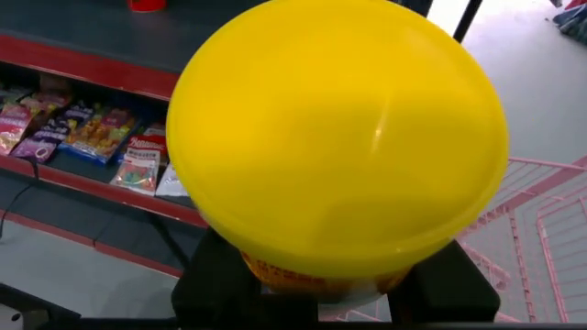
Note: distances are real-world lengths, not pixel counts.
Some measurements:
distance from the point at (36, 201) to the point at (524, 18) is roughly 3749 mm
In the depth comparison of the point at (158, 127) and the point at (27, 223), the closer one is the point at (158, 127).
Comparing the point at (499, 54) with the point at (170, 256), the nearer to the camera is the point at (170, 256).
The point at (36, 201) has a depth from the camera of 1194 mm.
